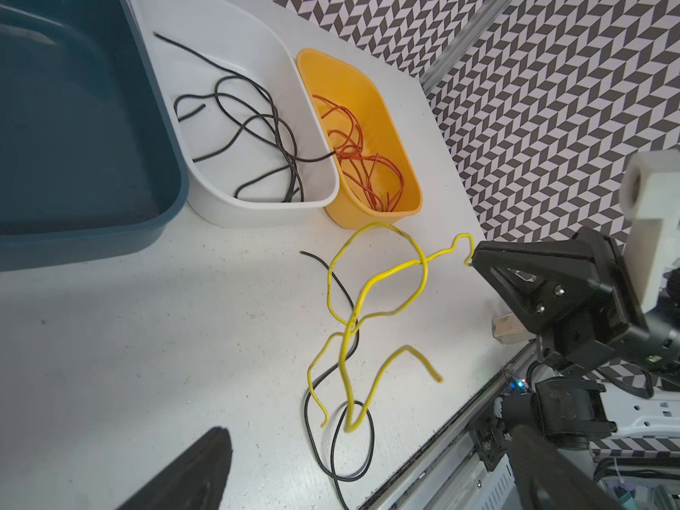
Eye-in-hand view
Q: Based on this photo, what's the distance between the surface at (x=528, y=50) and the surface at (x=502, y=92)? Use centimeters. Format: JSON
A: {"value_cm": 8.6}
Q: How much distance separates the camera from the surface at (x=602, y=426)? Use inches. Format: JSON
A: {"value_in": 11.5}
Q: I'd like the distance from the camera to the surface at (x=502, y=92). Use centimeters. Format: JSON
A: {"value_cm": 70.5}
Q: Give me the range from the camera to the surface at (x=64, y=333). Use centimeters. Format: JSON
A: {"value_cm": 22.0}
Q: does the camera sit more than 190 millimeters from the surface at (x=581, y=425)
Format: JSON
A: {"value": true}
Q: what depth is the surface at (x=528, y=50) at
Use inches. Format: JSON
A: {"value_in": 26.0}
